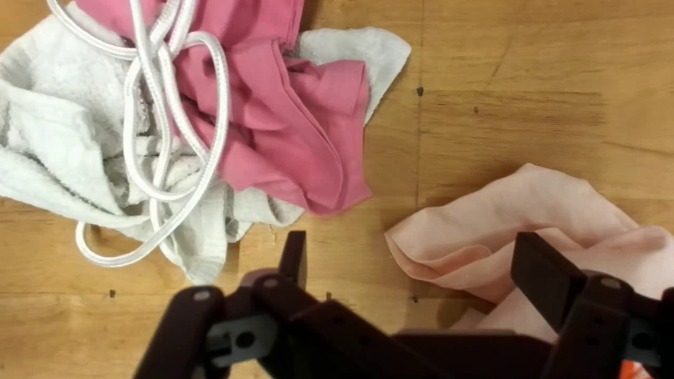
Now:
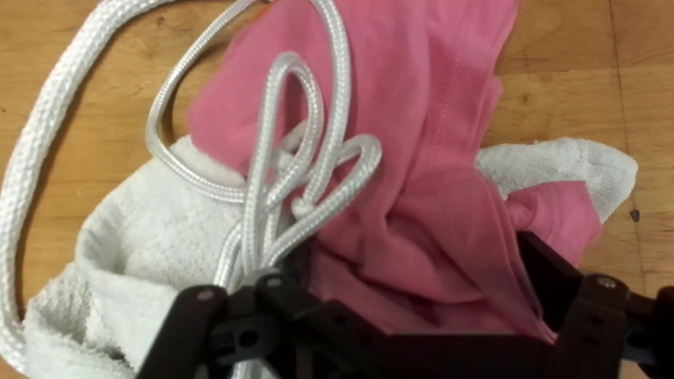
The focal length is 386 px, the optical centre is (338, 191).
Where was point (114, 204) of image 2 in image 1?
[21, 49]
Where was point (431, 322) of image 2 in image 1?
[248, 144]
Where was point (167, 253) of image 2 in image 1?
[62, 86]
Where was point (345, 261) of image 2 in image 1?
[189, 100]
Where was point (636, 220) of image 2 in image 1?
[420, 95]
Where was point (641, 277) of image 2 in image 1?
[417, 136]
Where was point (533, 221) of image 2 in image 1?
[318, 79]
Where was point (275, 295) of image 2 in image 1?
on the gripper
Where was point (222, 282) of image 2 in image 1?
[101, 107]
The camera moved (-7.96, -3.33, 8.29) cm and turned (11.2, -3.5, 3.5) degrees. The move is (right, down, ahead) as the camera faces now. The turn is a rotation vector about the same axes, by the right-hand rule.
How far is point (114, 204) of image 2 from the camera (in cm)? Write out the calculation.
In image 1: (21, 49)
Lens distortion: small
Without the rotation = (21, 49) rotated by (-11.2, 3.5, -3.5) degrees = (66, 151)
Shift in y = 151 - 204 = -53 px
Pixels from centre = 151 - 191 = -40 px
Depth = (focal length * move down - pixels from centre * move ahead) / shift = (386 * (-3.33) - (-40) * 8.29) / (-53) = (-1285.38 - (-331.6)) / (-53) = -953.78 / (-53) = 18.0 cm
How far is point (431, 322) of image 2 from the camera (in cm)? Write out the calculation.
In image 1: (248, 144)
Lens distortion: small
Without the rotation = (248, 144) rotated by (-11.2, 3.5, -3.5) degrees = (272, 225)
Shift in x = 272 - 431 = -159 px
Pixels from centre = 272 - 338 = -66 px
Depth = (focal length * move right - pixels from centre * move ahead) / shift = (386 * (-7.96) - (-66) * 8.29) / (-159) = (-3072.56 - (-547.14)) / (-159) = -2525.42 / (-159) = 15.9 cm
